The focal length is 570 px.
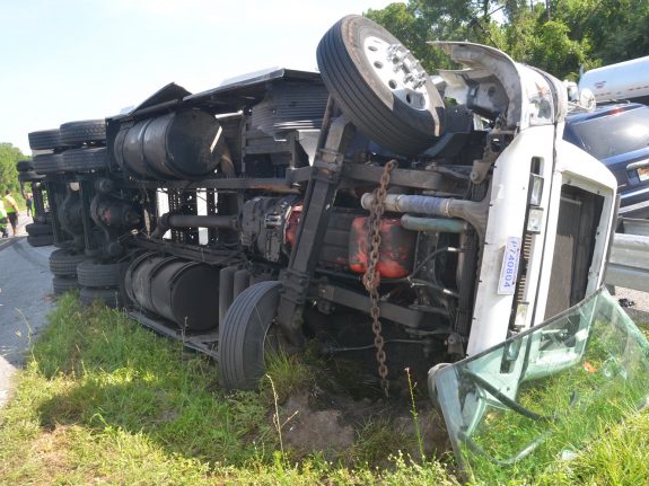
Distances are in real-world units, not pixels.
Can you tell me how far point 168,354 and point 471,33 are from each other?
24004mm

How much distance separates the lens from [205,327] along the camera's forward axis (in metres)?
5.22

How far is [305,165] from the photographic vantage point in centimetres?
435

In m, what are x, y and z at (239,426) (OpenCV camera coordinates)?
(-0.49, 1.06, 3.29)

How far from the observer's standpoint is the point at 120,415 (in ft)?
11.7

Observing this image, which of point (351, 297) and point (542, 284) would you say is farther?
point (351, 297)

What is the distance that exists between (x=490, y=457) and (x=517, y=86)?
1.65 metres

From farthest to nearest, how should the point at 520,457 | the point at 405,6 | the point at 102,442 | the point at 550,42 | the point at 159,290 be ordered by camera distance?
1. the point at 405,6
2. the point at 550,42
3. the point at 159,290
4. the point at 102,442
5. the point at 520,457

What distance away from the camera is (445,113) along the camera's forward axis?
3.48 m

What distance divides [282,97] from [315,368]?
2061 mm

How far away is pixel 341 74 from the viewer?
3.13 metres

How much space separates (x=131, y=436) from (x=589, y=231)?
290 cm

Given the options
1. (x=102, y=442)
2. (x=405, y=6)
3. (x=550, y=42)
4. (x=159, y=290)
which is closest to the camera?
(x=102, y=442)

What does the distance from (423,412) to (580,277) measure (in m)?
1.20

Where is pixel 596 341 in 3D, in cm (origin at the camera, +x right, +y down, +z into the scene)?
(136, 49, 288)

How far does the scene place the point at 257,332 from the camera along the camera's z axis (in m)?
3.51

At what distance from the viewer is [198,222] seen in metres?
5.72

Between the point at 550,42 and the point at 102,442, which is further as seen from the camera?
the point at 550,42

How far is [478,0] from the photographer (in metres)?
25.3

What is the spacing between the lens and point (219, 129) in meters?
5.45

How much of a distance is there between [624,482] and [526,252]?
3.31 ft

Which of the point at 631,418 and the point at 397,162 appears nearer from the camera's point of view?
the point at 631,418

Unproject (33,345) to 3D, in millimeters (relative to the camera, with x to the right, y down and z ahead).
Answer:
(-2686, 947, 5245)
